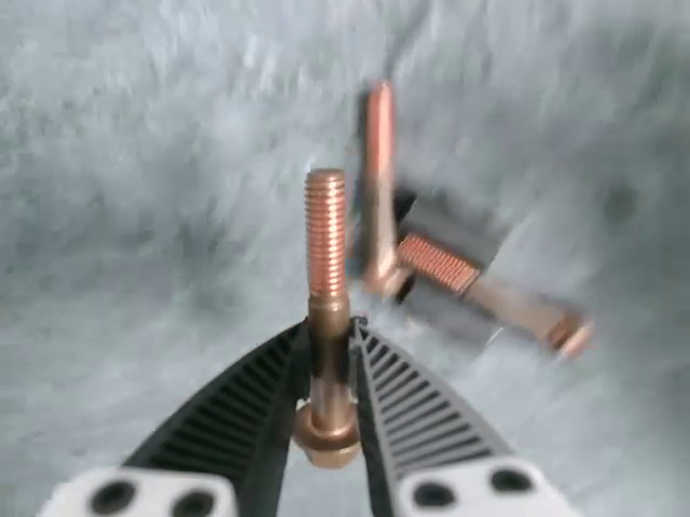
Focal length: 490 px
depth order the copper bolt seen at (326, 248) vs the black sleeve seen at (447, 231) - farther: the black sleeve
estimated depth of the surface at (603, 52): 16 cm
the surface at (391, 433) distance from lens: 9 cm
the surface at (349, 501) depth from viewpoint: 20 cm
spatial distance the surface at (223, 192) to the surface at (603, 52): 14 cm
